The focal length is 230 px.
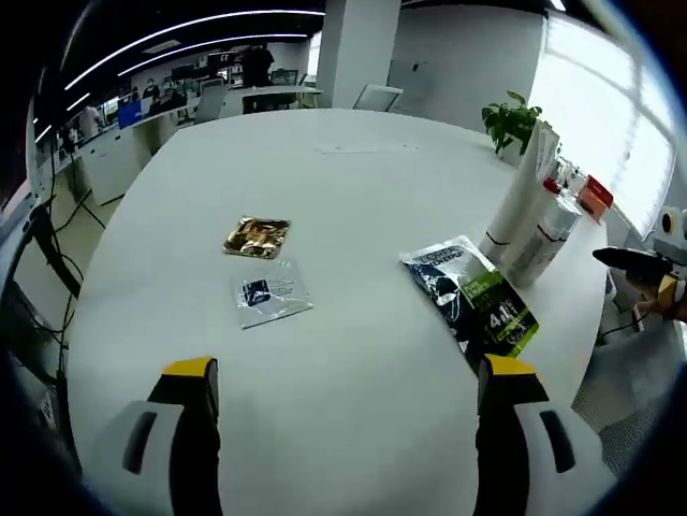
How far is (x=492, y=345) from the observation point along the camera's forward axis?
0.569ft

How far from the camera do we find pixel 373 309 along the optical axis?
19.6 centimetres

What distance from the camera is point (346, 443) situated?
11.5cm

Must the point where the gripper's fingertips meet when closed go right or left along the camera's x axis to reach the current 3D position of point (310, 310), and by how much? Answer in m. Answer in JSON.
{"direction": "left", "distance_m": 0.030}

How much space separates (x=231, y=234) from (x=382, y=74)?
3.123 metres

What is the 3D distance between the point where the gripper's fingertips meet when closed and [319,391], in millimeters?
52

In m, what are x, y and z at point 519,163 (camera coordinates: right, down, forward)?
(0.744, -0.407, 0.721)

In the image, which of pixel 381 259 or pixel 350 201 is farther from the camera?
pixel 350 201

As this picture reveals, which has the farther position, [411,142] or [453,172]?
[411,142]

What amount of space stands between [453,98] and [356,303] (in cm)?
309.5

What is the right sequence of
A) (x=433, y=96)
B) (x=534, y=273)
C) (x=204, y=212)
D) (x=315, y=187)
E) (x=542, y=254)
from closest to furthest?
(x=542, y=254) → (x=534, y=273) → (x=204, y=212) → (x=315, y=187) → (x=433, y=96)

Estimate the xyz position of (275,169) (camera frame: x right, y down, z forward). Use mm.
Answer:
(-130, -156, 367)

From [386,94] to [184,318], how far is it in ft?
4.561

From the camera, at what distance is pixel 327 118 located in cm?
70.2

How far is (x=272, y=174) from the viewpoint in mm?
352

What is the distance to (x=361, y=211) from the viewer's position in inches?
11.78

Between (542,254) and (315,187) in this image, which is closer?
(542,254)

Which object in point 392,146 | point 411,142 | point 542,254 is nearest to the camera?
point 542,254

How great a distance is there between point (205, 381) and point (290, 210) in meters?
0.242

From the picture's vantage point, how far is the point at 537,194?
189 millimetres

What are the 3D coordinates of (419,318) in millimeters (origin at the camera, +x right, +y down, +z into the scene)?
(64, 55, 193)

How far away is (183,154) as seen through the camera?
426 millimetres

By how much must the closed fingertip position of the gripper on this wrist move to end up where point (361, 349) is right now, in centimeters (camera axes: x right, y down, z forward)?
(1.2, 2.2, 4.4)

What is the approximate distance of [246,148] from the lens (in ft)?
1.442

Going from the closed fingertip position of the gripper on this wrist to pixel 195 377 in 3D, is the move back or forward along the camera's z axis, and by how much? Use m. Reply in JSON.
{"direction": "back", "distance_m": 0.054}

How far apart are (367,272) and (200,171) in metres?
0.384

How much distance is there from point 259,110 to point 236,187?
3428mm
